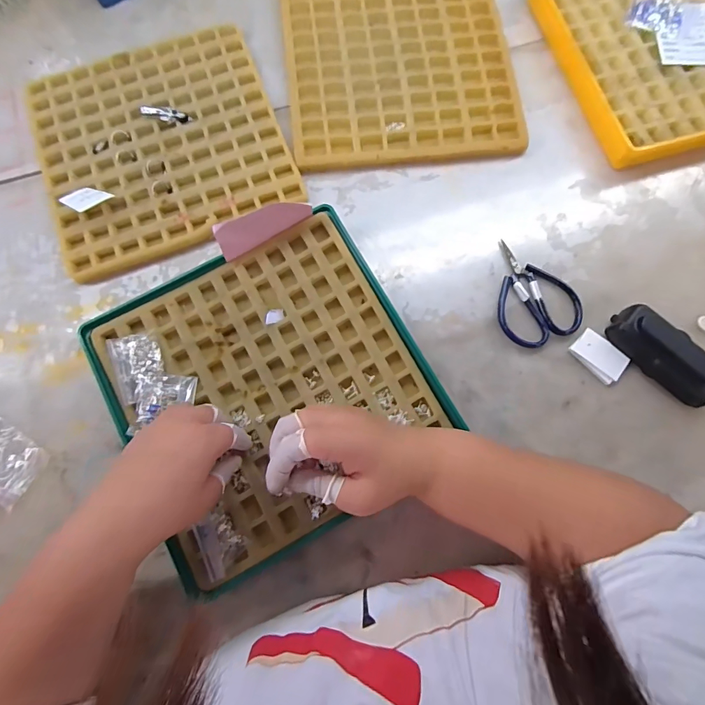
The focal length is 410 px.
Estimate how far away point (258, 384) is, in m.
0.370
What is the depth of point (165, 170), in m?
0.447
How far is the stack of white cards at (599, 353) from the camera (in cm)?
40.6
